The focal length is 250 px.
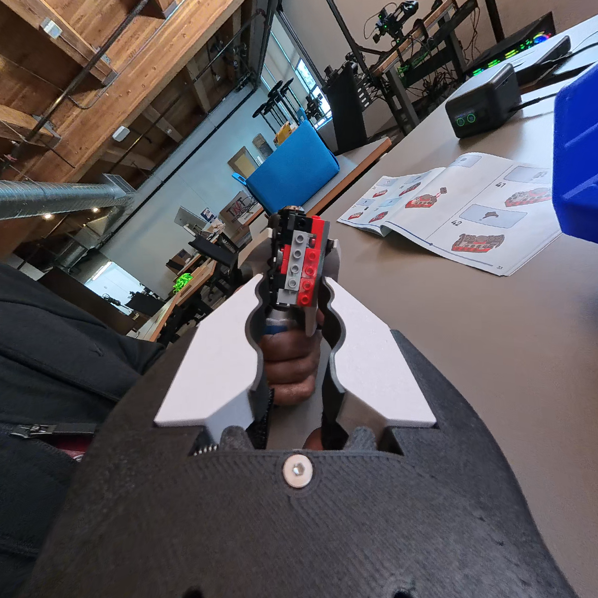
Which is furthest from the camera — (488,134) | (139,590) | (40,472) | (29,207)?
(29,207)

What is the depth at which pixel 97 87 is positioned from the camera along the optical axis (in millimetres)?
3538

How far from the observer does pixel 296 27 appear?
4.16 meters

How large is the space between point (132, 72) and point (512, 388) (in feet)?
17.49

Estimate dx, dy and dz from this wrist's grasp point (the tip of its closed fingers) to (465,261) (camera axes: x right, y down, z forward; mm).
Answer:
(152, -19, 73)

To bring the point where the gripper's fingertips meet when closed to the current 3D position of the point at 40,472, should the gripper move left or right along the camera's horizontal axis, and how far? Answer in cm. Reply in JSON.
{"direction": "left", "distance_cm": 18.5}

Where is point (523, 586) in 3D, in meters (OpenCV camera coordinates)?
(0.034, 0.044, 0.038)

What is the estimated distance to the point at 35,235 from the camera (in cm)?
454.7

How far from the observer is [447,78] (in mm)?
2323

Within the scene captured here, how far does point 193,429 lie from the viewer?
0.06 meters

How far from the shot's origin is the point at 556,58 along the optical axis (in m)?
0.36

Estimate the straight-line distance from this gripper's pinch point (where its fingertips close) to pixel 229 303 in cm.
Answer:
5.8

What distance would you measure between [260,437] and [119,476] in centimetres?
20.4

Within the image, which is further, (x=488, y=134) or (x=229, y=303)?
(x=488, y=134)

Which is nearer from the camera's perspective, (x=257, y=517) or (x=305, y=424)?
(x=257, y=517)

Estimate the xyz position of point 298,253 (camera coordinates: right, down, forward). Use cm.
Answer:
(0.0, -2.5, 13.4)

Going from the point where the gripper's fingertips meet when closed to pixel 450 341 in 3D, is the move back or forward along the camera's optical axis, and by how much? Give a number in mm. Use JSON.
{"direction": "forward", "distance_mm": 34}

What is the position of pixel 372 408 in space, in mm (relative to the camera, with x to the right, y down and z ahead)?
(20, 29, 67)

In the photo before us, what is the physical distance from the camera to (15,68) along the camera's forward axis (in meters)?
2.76

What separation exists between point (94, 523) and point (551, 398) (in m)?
0.19

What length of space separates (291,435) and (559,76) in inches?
22.10

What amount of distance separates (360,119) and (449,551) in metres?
1.52

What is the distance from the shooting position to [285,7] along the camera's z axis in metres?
4.03

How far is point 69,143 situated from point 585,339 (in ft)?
17.96

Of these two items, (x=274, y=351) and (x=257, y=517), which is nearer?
(x=257, y=517)

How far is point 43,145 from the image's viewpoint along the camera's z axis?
3.35m

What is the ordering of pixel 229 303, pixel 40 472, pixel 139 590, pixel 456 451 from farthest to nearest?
pixel 40 472, pixel 229 303, pixel 456 451, pixel 139 590
